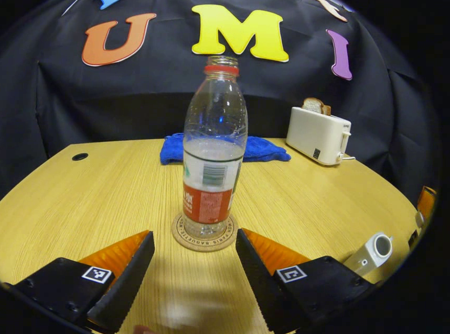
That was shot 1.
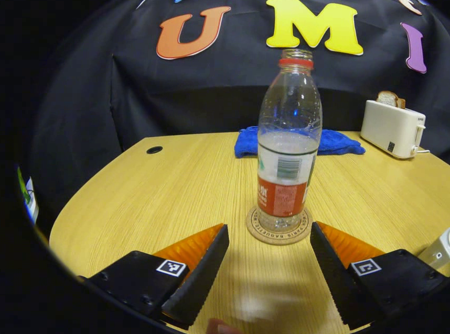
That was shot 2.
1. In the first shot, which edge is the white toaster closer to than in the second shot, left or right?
Left.
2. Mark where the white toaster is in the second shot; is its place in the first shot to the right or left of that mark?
Left.
